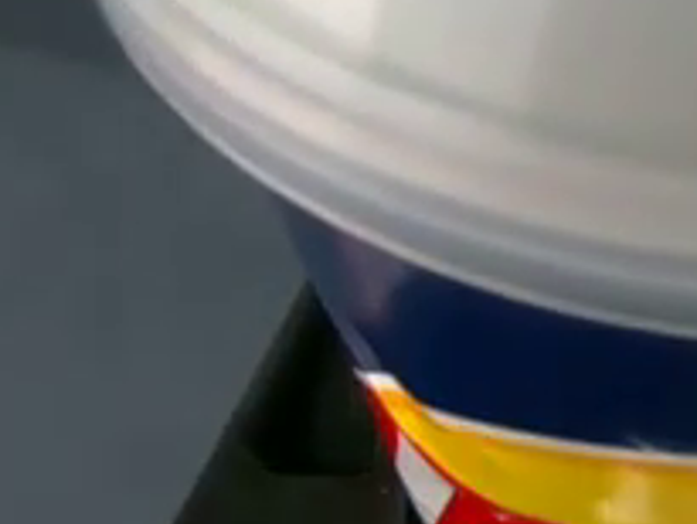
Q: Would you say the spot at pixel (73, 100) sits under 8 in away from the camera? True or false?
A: False
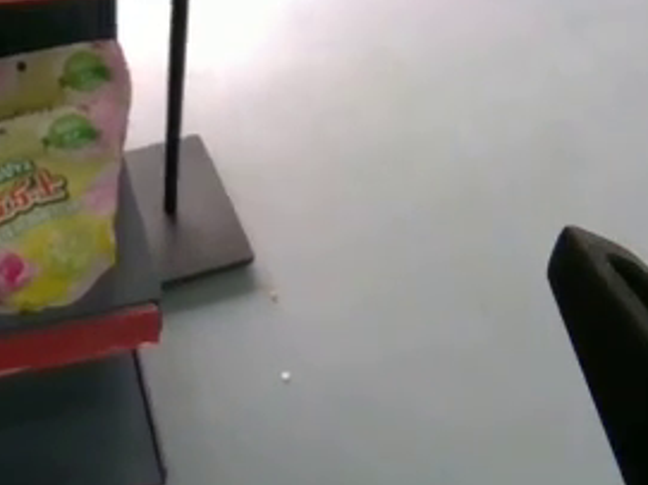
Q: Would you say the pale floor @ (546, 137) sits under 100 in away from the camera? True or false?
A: True
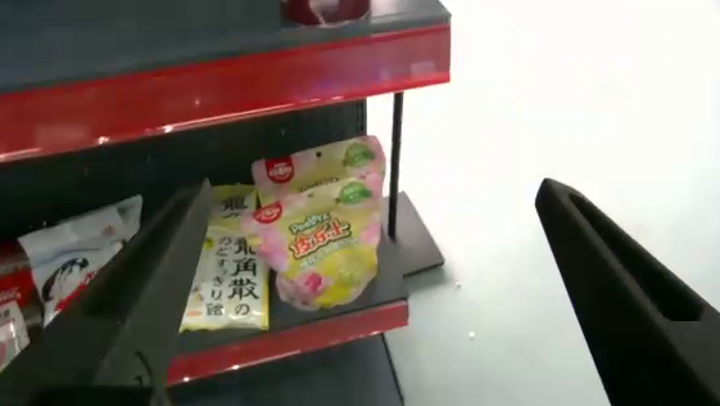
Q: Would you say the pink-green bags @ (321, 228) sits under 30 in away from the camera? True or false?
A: True
